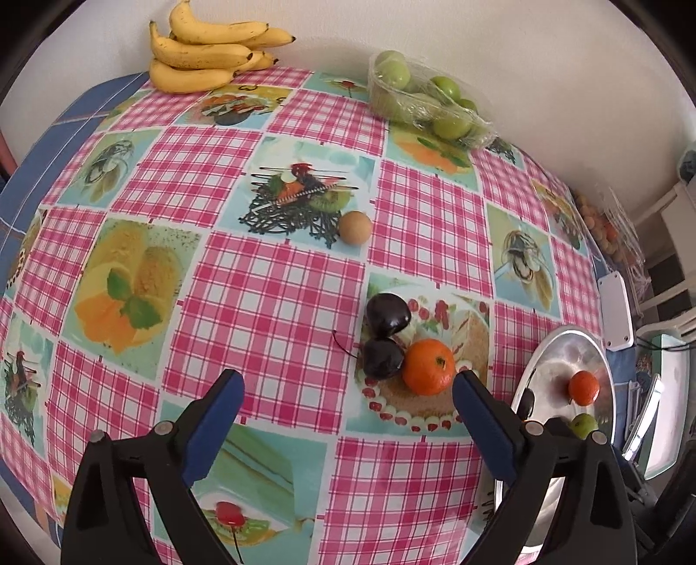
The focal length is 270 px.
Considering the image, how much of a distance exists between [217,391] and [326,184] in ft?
0.64

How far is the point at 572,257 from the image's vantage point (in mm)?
282

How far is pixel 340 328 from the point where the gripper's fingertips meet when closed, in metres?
0.05

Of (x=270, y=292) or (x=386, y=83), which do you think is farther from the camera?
(x=386, y=83)

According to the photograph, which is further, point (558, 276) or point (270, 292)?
point (558, 276)

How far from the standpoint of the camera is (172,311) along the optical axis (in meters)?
0.16

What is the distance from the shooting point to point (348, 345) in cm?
18.0

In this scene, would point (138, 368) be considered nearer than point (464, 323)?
Yes

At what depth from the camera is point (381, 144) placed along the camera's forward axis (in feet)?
0.83

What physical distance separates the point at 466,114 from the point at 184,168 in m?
0.32

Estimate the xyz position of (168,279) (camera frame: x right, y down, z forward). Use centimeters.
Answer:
(-13.2, -1.4, 16.6)

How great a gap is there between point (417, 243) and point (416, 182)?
7.4 cm

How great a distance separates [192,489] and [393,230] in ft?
0.83

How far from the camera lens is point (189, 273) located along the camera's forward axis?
0.17 meters

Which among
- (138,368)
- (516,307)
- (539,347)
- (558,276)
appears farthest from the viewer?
(558,276)

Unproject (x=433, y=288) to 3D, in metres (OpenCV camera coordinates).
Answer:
(0.070, -0.008, 0.209)

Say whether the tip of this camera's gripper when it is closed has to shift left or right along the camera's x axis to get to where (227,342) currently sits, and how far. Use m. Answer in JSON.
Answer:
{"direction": "left", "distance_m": 0.079}

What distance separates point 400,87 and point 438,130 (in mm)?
76

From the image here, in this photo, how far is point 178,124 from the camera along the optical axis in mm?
213

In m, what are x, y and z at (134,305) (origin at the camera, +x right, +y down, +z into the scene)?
(-0.158, 0.005, 0.153)

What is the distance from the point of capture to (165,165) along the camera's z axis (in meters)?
0.20

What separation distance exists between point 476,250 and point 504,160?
22.5 centimetres

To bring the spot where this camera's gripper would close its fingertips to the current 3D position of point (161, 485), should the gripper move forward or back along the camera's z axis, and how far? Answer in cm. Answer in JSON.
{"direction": "back", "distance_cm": 8.9}

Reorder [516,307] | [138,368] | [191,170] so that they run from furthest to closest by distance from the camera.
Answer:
1. [516,307]
2. [191,170]
3. [138,368]

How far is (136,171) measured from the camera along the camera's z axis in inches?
7.33

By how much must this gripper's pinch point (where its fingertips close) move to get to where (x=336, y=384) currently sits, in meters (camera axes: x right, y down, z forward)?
(-0.006, 0.022, 0.039)

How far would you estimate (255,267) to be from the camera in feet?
0.60
